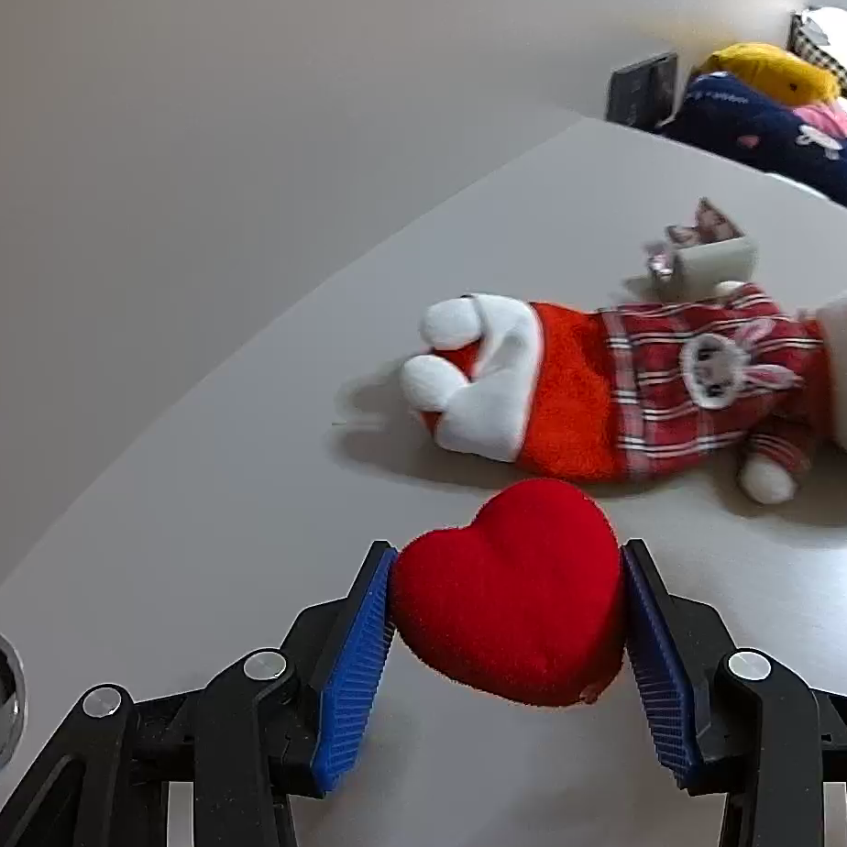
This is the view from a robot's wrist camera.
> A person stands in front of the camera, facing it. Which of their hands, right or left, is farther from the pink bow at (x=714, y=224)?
right
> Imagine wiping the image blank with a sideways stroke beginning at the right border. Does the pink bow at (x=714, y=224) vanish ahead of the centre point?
yes
